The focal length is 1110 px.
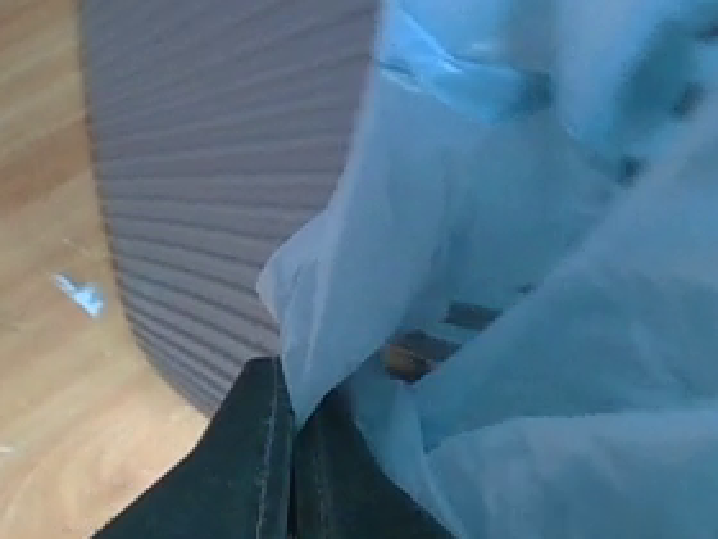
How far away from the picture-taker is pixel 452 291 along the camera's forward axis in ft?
0.421

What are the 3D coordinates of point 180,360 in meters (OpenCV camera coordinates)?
(-0.046, 0.023, 0.284)

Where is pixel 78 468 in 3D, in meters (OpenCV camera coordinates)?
(-0.082, 0.058, 0.319)

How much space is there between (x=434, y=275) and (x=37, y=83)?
212mm

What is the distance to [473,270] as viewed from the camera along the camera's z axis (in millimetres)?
128

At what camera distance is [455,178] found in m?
0.127

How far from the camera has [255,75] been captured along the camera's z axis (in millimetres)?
202

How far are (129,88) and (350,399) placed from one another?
17.1 cm

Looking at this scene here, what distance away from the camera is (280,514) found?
3.69 inches

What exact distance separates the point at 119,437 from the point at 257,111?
0.153m

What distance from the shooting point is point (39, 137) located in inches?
12.11

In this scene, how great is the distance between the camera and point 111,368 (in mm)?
321

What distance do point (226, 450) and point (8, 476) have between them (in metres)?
0.224

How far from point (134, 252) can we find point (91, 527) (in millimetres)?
86

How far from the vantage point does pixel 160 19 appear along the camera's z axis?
0.809 feet

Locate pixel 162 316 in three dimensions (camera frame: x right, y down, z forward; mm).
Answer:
(-52, 12, 288)

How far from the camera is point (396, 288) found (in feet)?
0.408

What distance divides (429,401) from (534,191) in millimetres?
27
